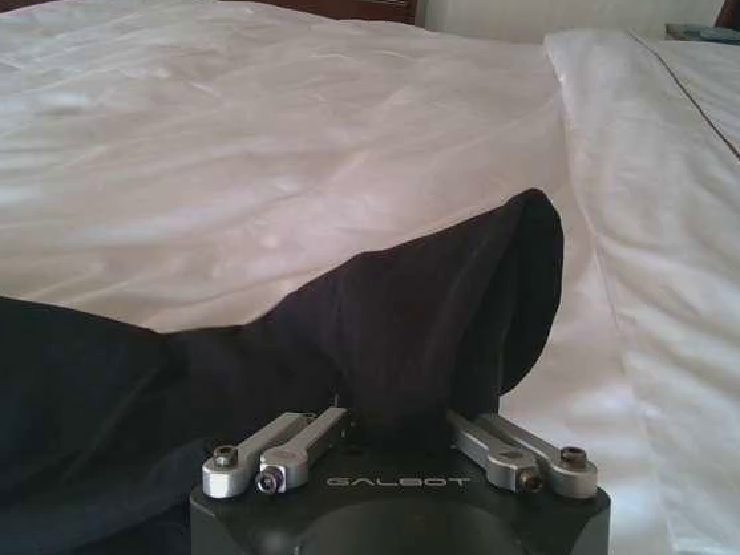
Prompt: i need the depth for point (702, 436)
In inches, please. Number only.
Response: 12.0

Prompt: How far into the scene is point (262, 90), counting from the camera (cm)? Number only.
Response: 79.1

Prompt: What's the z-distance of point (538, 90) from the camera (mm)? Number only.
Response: 910

